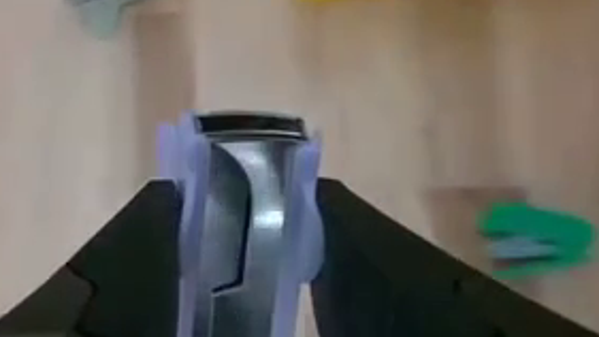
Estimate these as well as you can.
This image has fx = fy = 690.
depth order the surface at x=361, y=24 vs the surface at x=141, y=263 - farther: The surface at x=361, y=24
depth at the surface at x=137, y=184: 29.5 centimeters
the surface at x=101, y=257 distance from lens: 7.6 centimeters
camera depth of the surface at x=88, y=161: 29.8 centimeters
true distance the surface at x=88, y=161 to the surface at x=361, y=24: 13.4 centimeters
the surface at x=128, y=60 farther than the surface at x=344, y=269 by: 21.5 centimeters
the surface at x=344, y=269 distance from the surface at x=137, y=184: 21.8 centimeters
